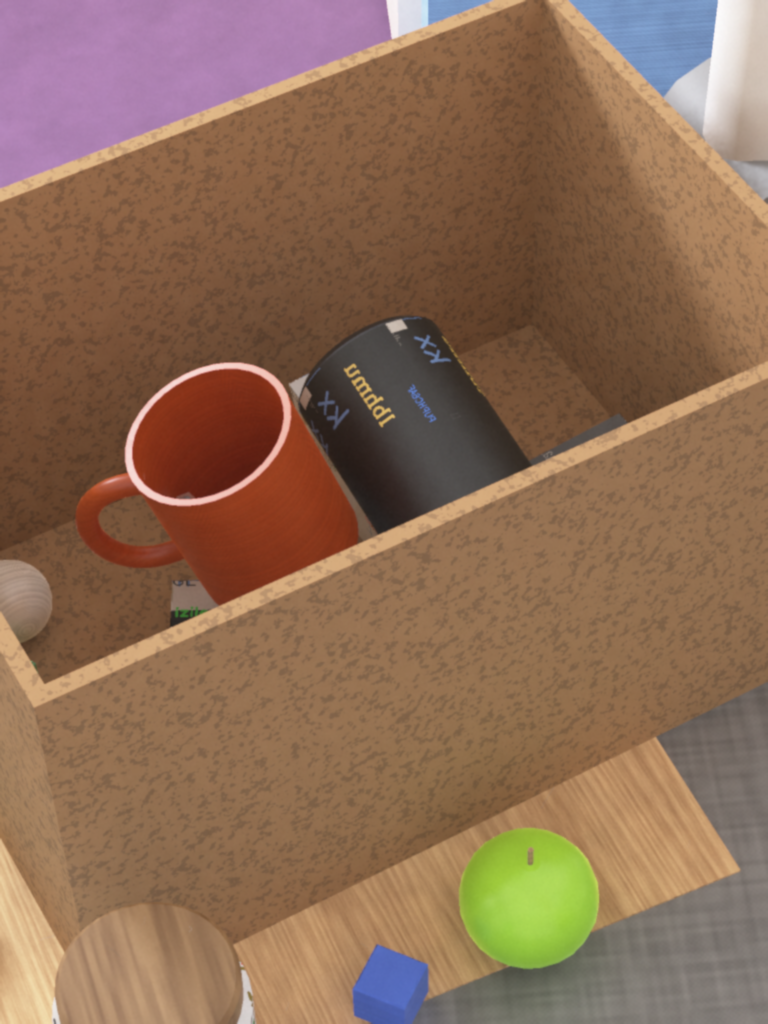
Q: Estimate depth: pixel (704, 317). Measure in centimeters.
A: 118.9
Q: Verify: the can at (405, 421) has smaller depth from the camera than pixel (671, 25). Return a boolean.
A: true
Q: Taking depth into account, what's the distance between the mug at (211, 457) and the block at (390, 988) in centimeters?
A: 24.2
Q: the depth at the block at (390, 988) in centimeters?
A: 109.3
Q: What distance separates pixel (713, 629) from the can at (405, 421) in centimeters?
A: 16.6
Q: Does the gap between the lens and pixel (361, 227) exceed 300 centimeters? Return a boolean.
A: false
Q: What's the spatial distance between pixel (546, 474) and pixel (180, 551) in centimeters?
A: 18.5
